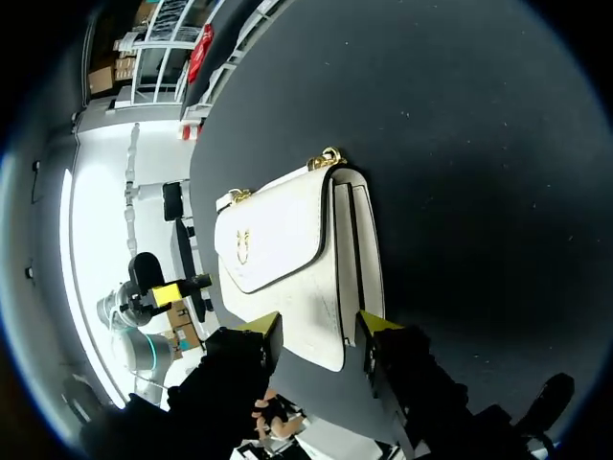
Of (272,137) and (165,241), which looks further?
(165,241)

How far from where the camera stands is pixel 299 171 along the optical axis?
0.18 meters

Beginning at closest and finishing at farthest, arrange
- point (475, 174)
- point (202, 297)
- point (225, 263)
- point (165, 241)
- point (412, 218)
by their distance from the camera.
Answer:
point (475, 174) → point (412, 218) → point (225, 263) → point (202, 297) → point (165, 241)

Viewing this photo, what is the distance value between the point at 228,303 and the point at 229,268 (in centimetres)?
6.5

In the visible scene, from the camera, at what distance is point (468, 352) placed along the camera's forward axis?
97 millimetres

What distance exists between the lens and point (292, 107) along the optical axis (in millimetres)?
184

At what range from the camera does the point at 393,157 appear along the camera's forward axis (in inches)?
4.87

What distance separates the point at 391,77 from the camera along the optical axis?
0.11m

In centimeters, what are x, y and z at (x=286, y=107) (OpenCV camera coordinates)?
(-3.4, -14.5, 19.0)

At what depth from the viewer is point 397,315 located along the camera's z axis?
0.455ft

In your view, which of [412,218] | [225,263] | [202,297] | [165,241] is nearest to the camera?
[412,218]

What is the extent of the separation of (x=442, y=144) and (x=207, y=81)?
1155 millimetres

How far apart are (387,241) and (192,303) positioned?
1362 millimetres

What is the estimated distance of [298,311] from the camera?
0.13m

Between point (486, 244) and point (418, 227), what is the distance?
4.7 cm

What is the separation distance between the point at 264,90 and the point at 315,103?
0.12 meters

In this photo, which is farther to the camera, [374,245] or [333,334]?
[374,245]

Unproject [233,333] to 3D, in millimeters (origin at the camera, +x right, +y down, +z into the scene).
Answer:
(-40, 46, 83)

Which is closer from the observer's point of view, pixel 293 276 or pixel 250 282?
pixel 293 276

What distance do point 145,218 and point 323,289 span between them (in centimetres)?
292.6

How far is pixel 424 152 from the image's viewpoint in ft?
0.35

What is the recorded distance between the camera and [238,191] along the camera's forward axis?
246 mm

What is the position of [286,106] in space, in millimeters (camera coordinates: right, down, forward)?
(-34, -146, 190)
